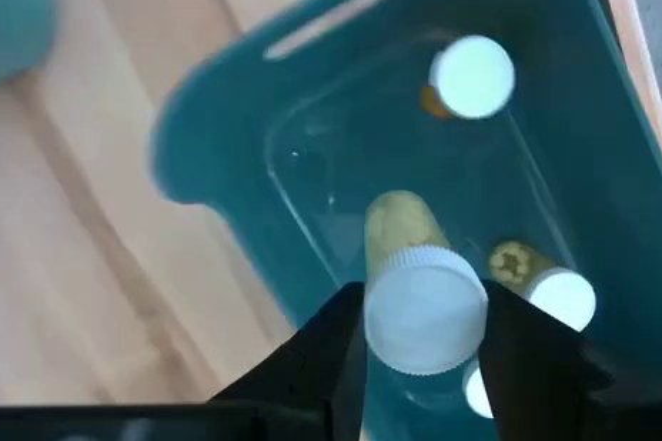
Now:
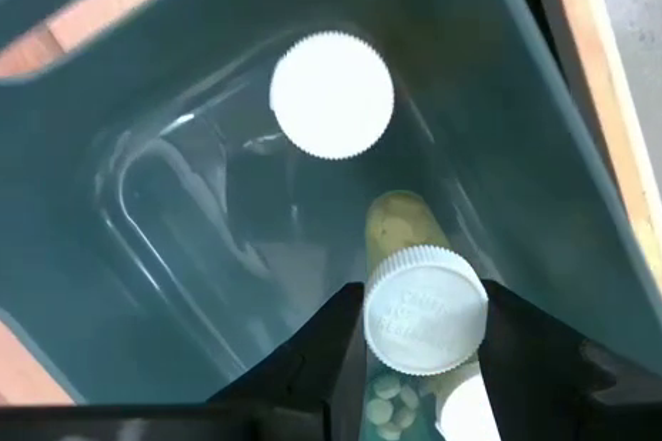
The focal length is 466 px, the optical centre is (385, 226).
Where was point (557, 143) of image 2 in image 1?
[619, 114]
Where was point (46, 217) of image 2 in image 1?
[238, 162]
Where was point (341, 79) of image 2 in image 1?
[479, 68]
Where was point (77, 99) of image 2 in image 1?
[286, 76]
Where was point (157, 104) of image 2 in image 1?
[317, 86]
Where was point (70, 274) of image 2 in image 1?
[251, 204]
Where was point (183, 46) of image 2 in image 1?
[357, 44]
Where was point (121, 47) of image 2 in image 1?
[329, 42]
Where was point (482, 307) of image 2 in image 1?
on the gripper
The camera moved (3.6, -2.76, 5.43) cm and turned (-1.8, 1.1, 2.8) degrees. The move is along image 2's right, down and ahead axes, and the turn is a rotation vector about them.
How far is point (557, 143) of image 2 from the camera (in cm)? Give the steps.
In image 1: (619, 114)
Lens distortion: small
Corrected for the turn = (619, 114) rotated by (1.8, -1.1, -2.8) degrees = (604, 88)
Parallax in y = 88 − 143 = -55 px
Pixels from centre = 88 − 226 = -138 px
Depth = (focal length × move down − pixels from centre × move ahead) / parallax = (466 × (-2.76) − (-138) × 5.43) / (-55) = (-1286.16 − (-749.34)) / (-55) = -536.82 / (-55) = 9.8 cm
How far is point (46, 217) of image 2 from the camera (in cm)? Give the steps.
In image 1: (238, 162)
Lens distortion: small
Corrected for the turn = (238, 162) rotated by (1.8, -1.1, -2.8) degrees = (224, 154)
Parallax in x = 224 − 46 = 178 px
Pixels from centre = 224 − 385 = -161 px
Depth = (focal length × move right − pixels from centre × move ahead) / parallax = (466 × 3.6 − (-161) × 5.43) / 178 = (1677.6 − (-874.23)) / 178 = 2551.83 / 178 = 14.3 cm
